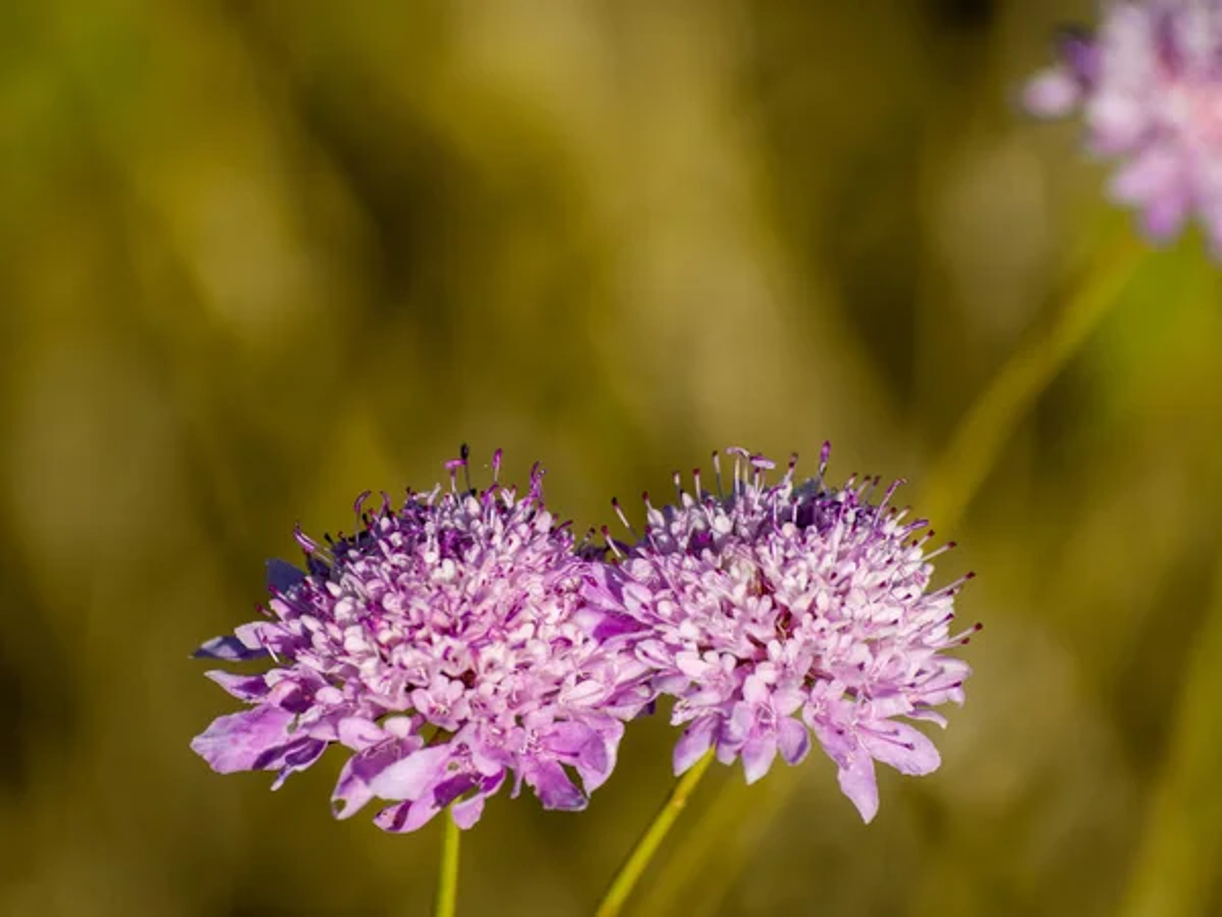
Question: What's the depth of the pair of flower heads at (595, 642) in this frame?
(A) 338 millimeters
(B) 159 millimeters
(C) 719 millimeters
(D) 75 millimeters
Answer: B

Question: How far does the surface at (554, 567) lie from the point of view of this shot?
(A) 325 millimeters
(B) 112 millimeters
(C) 160 millimeters
(D) 228 millimeters
Answer: C

Question: Depth estimate for the flower petal at (245, 740), please.
(A) 242 millimeters
(B) 102 millimeters
(C) 157 millimeters
(D) 373 millimeters
Answer: C

Question: Estimate depth: the wildflower at (432, 663).
(A) 153 millimeters
(B) 98 millimeters
Answer: A

Question: How far does the surface at (420, 587) lie from the point of view of this shot?
(A) 93 millimeters
(B) 155 millimeters
Answer: B

Question: Depth estimate for the surface at (724, 636), please.
(A) 440 millimeters
(B) 263 millimeters
(C) 157 millimeters
(D) 736 millimeters
Answer: C

Question: camera to the surface at (542, 724) distance pls
(A) 70 millimeters
(B) 155 millimeters
(C) 47 millimeters
(D) 104 millimeters
Answer: B

Question: Could you tell me how far apart the pair of flower heads at (595, 642) and the surface at (724, 636) really are?
Answer: 10 millimeters

